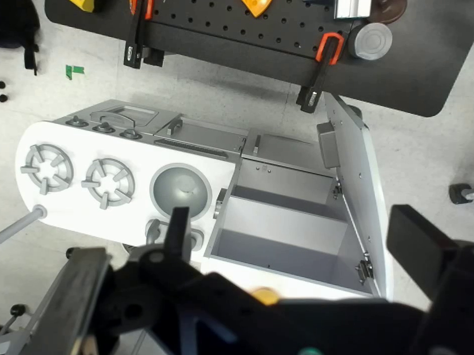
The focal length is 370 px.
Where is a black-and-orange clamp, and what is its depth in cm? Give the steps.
Location: (328, 54)
Endpoints: (303, 111), (336, 33)
Span in pixels = √((336 - 303)² + (111 - 33)²) = 85 px
Physical span ≈ 11.0 cm
Distance from the camera = focal length × physical span / span in pixels = 370 × 11.0 / 85 = 47.9 cm
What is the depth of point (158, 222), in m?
0.99
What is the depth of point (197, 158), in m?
0.92
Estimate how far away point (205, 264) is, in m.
0.57
